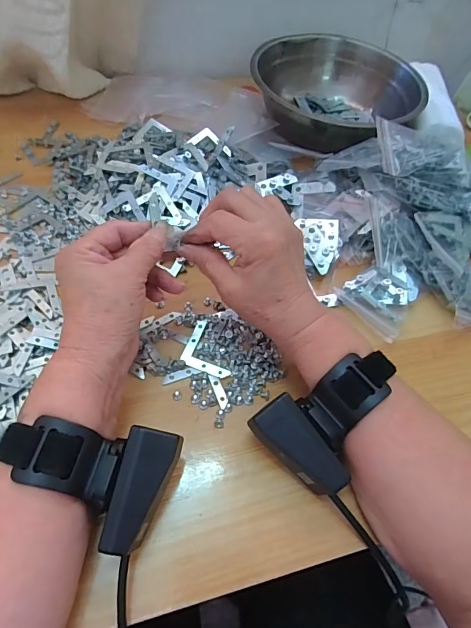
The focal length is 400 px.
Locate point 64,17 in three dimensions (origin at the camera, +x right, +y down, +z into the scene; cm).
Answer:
(-17.8, -30.9, 41.2)

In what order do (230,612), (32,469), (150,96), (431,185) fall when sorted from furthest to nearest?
(150,96)
(230,612)
(431,185)
(32,469)

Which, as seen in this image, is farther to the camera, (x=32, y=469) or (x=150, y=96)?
(x=150, y=96)

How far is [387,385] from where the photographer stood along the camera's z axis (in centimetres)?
25.6

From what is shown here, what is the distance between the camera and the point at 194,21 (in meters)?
0.58

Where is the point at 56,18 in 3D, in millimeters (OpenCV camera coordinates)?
(-183, -303, 404)

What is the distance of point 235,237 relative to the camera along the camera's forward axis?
10.40 inches

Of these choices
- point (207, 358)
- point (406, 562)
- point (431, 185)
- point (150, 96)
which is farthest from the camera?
point (150, 96)

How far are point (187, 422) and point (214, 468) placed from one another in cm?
3.9

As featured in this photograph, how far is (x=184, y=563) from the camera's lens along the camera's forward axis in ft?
0.82

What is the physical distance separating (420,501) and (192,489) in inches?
5.68

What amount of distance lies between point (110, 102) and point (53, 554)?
20.41 inches

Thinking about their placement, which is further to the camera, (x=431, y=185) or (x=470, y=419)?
(x=431, y=185)

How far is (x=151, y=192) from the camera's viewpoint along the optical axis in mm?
391

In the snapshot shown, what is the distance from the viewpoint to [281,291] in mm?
267

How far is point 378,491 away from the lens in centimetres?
24.8

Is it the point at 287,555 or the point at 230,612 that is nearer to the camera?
the point at 287,555

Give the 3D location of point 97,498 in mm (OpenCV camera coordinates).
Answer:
(-80, 107, 228)

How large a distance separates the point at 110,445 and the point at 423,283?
1.035 feet

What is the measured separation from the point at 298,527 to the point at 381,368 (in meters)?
0.12

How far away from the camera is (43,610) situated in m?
0.20

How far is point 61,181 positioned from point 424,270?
15.21 inches

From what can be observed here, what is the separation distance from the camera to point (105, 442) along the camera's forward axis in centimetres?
23.9
